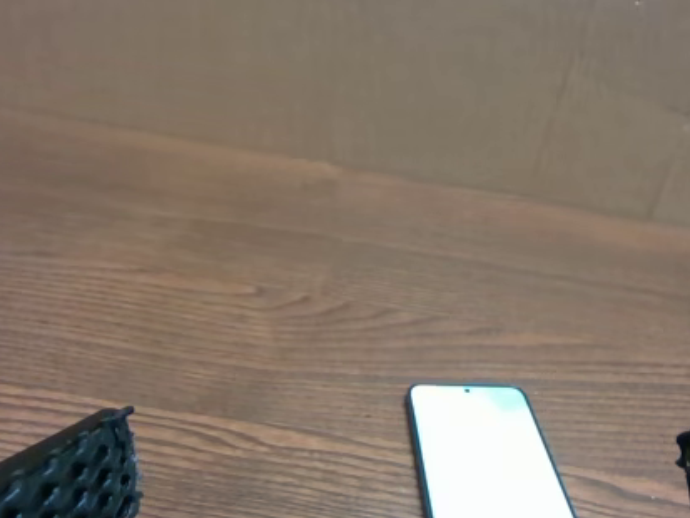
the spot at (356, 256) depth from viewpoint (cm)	45.9
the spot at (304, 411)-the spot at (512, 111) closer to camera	spot at (304, 411)
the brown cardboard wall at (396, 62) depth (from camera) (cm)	55.4
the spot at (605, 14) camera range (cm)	50.7
